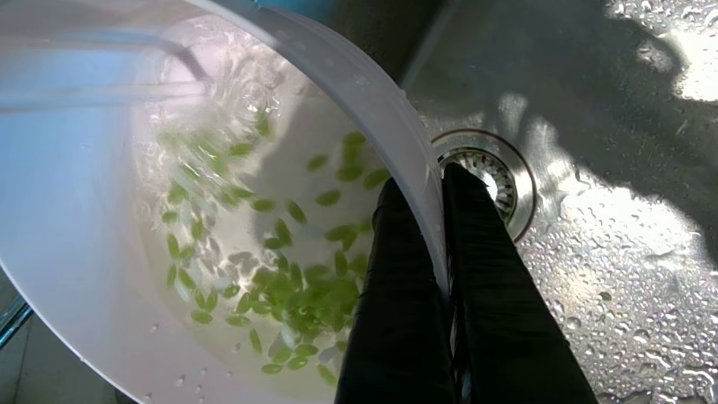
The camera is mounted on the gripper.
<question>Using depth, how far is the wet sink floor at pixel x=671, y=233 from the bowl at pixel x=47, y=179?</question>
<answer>The distance is about 39.0 centimeters.</answer>
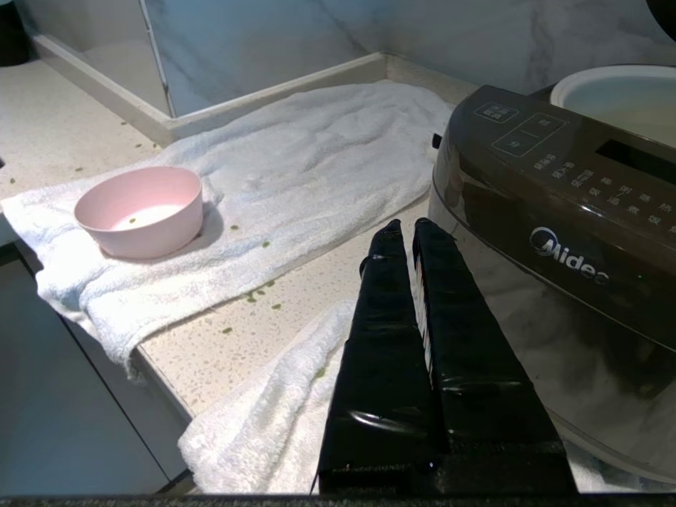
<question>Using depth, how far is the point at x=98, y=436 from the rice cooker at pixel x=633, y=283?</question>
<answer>The distance is about 87.7 centimeters.</answer>
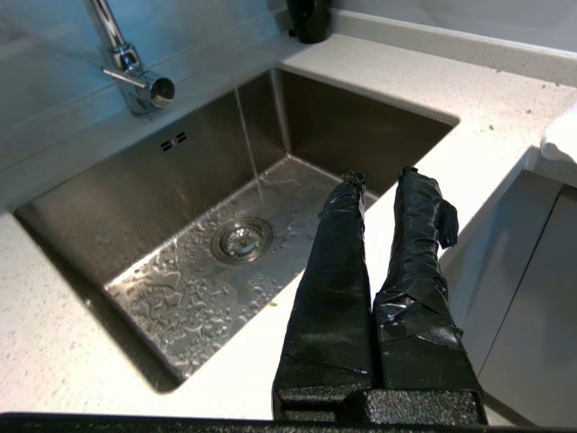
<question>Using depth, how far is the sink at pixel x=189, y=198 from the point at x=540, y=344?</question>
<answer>The distance is about 72.0 centimeters.</answer>
